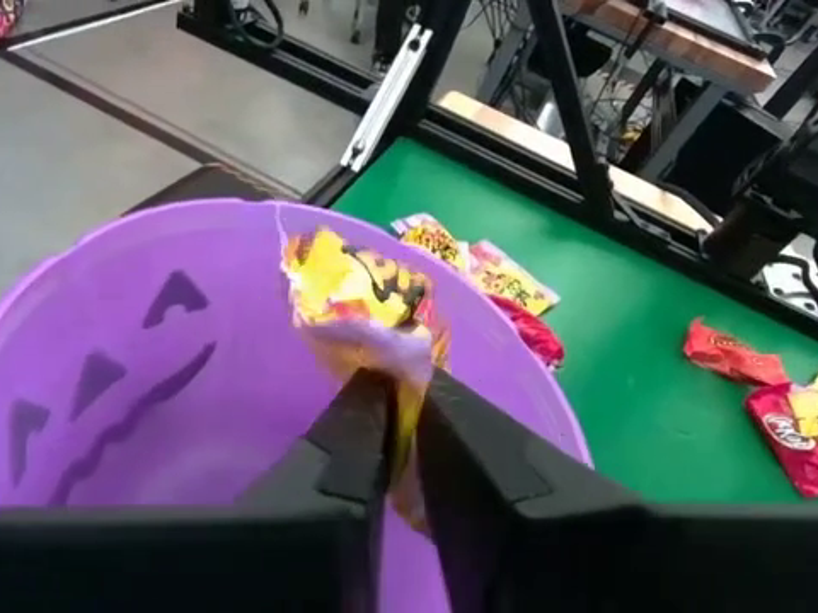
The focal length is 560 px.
<question>Sweeping a vertical line from the image's left edge toward its right, would it reach the red packet at [817, 474] before the yellow candy packet at [370, 326]?</question>
<answer>No</answer>
<question>If objects are stored in an array ordered by image column, with index 0 at the left, which gets index 0: the yellow candy packet at [370, 326] or the red packet at [817, 474]?</question>
<answer>The yellow candy packet</answer>
